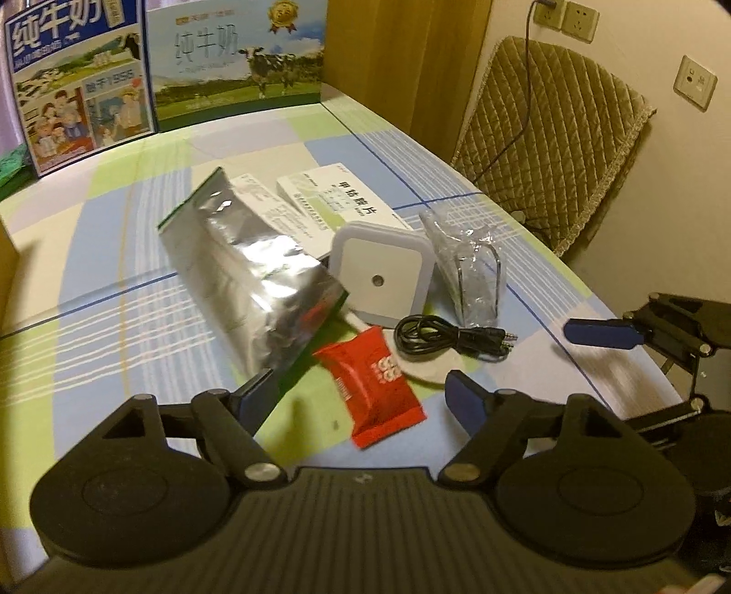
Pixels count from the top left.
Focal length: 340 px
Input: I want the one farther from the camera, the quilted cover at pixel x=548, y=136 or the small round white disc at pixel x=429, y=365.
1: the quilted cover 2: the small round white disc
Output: 1
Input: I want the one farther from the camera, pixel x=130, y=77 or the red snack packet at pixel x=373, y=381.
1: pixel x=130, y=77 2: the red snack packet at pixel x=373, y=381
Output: 1
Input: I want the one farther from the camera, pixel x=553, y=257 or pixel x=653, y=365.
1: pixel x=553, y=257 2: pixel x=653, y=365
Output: 1
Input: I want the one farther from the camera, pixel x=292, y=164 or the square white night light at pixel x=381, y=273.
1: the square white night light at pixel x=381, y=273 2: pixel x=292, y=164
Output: 2
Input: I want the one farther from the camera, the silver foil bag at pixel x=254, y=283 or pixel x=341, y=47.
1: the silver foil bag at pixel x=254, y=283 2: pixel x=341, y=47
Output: 2
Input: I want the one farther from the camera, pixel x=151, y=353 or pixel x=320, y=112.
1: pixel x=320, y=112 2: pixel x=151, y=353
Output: 1
